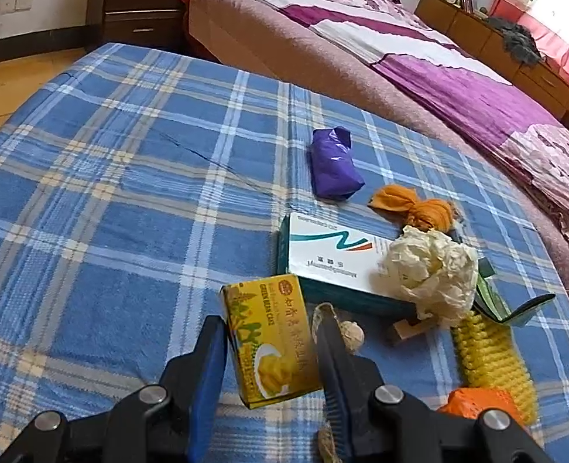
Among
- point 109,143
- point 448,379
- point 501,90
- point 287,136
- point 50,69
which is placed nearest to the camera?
point 448,379

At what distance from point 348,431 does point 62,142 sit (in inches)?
9.85

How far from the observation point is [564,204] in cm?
64.0

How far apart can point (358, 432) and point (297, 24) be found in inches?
48.60

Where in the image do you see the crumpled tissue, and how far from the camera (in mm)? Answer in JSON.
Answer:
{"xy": [430, 269], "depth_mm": 184}

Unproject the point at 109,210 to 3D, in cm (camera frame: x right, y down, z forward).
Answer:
(-10.2, -1.2, 19.4)

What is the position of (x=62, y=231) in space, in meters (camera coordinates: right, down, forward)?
(-0.123, 0.000, 0.173)

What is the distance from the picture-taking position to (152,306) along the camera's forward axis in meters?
0.165

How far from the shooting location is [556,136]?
121.0 centimetres

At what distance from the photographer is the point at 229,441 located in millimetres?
133

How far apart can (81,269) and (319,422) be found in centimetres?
14.0

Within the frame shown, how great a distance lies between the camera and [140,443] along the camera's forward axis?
0.196 feet

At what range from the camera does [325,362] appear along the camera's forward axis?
0.100 meters

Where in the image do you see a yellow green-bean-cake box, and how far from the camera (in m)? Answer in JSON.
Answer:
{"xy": [272, 343], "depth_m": 0.113}

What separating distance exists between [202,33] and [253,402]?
1554 mm

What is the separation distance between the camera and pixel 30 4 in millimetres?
1114

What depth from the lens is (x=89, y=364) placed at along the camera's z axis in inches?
5.28

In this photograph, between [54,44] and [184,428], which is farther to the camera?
[54,44]
